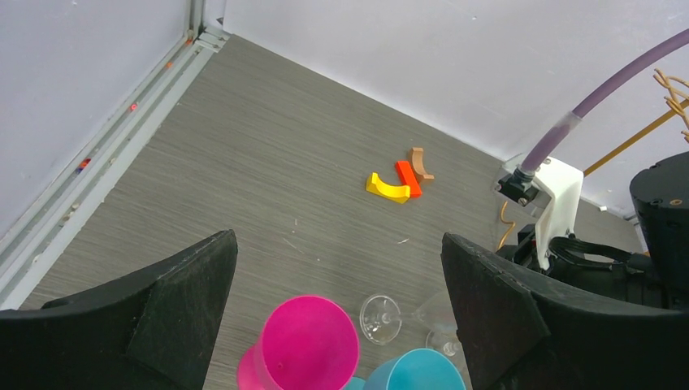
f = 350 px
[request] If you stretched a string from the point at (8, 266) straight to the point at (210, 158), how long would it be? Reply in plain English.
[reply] Measured point to point, the point at (8, 266) and the point at (210, 158) are 26.3 cm apart.
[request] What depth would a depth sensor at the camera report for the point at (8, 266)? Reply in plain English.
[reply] Measured from the camera, the point at (8, 266) is 37.9 cm away.
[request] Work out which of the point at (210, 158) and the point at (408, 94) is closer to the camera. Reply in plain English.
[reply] In this photo, of the point at (210, 158) and the point at (408, 94), the one closer to the camera is the point at (210, 158).
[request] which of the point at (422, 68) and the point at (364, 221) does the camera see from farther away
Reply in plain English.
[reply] Between the point at (422, 68) and the point at (364, 221), the greater distance from the camera belongs to the point at (422, 68).
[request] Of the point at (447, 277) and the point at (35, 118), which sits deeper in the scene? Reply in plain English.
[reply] Of the pair the point at (447, 277) and the point at (35, 118), the one farther out is the point at (35, 118).
